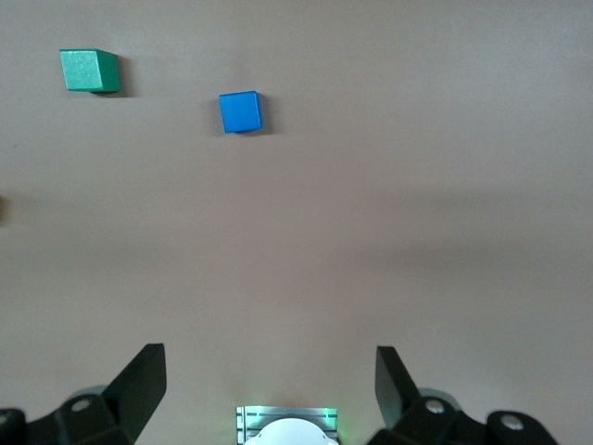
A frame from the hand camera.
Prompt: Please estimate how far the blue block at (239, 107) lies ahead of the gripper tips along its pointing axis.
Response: 13.1 in or so.

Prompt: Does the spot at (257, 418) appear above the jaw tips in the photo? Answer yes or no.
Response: No.

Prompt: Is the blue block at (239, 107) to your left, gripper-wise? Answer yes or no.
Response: Yes.

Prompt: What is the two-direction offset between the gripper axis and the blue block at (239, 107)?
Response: The gripper should go 2.5 in to the left and 7.0 in up.

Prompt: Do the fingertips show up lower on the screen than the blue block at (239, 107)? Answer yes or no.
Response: Yes.

